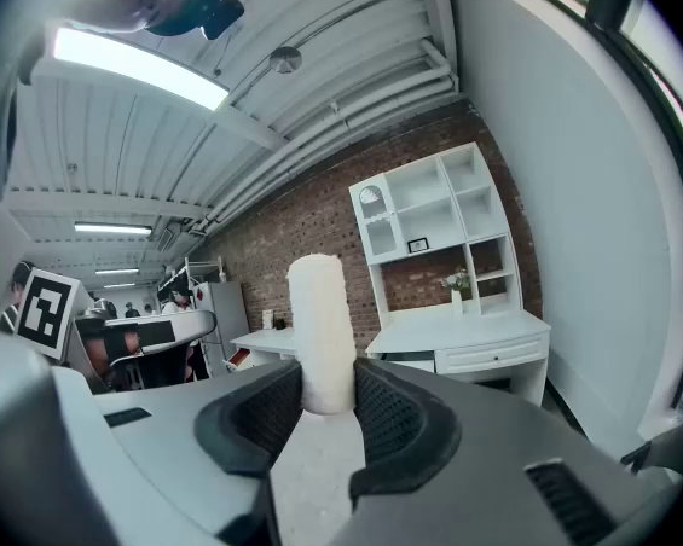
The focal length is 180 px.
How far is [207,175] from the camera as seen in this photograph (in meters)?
1.889

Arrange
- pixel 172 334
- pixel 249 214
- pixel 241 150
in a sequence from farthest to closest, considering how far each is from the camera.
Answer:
pixel 249 214 > pixel 241 150 > pixel 172 334

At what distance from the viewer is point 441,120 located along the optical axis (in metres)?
1.241

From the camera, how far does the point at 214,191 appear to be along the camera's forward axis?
7.432 ft

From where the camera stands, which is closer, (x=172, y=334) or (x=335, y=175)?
(x=172, y=334)

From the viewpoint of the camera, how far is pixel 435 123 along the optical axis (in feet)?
4.172

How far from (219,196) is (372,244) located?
265.4 cm

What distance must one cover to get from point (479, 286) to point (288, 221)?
80.83 inches

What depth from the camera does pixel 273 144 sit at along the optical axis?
1583mm

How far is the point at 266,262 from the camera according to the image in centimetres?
230.4

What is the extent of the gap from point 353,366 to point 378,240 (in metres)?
1.274

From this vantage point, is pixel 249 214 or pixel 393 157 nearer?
pixel 393 157

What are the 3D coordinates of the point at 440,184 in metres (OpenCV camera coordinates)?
(0.789, -0.692, 1.257)

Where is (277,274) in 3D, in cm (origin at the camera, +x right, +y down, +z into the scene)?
(-81.3, 2.6, 222.5)

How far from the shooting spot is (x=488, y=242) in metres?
1.186

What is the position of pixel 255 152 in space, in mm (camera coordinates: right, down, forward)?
(-1032, -1466, 1823)

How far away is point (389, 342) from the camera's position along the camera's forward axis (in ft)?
3.560

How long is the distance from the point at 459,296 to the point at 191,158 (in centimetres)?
303.8

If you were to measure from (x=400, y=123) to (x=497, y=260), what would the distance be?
1.494 metres

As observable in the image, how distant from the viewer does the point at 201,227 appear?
2.440m

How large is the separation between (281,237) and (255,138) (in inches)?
45.48

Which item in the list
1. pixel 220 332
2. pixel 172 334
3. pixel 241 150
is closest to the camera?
pixel 172 334

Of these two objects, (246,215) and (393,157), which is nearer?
(393,157)
